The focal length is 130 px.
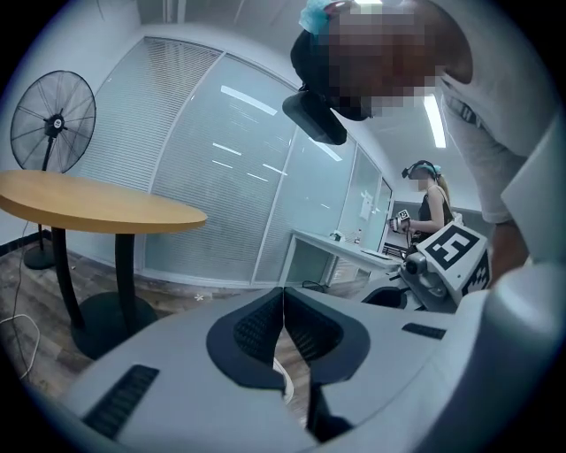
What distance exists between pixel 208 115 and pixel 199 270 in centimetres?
137.6

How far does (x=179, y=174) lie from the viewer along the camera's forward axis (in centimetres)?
86.4

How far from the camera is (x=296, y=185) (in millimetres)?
1393

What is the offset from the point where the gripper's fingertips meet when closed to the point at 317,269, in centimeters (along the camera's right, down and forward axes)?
(47.5, 57.8, 170.7)

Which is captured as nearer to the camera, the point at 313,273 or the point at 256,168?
the point at 256,168

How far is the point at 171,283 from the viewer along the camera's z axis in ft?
3.02

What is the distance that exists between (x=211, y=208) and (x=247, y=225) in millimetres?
351

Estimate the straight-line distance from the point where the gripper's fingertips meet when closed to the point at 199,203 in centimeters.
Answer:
114.9

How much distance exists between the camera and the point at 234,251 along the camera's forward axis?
47.78 inches

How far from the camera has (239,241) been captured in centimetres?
121.7

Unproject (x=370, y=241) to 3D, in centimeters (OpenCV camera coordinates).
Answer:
(184.9, 33.6, 250.4)

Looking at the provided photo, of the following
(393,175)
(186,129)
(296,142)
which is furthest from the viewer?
(393,175)

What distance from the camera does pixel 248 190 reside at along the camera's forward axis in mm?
1172

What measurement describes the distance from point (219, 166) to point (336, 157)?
144.9 cm

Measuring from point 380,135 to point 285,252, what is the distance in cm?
313.3

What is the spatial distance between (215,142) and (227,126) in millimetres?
187

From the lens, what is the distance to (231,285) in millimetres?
1242

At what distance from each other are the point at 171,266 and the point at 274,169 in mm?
1318

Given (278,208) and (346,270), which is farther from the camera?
(346,270)

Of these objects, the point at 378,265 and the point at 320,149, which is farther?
the point at 320,149

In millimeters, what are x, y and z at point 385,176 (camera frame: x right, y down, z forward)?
(2283, -1092, 2464)

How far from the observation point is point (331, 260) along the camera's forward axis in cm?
191.5

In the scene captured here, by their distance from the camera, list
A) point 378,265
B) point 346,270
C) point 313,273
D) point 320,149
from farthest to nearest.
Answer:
point 346,270 → point 313,273 → point 320,149 → point 378,265

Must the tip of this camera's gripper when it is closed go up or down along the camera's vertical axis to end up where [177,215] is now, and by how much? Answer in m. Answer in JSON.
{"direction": "up", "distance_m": 0.087}

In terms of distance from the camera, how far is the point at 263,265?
138.3 centimetres

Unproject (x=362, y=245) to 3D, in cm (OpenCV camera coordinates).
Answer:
(150.7, 38.9, 231.5)

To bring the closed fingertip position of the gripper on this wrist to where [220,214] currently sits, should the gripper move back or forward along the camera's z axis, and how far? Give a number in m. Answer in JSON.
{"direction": "forward", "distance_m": 0.983}
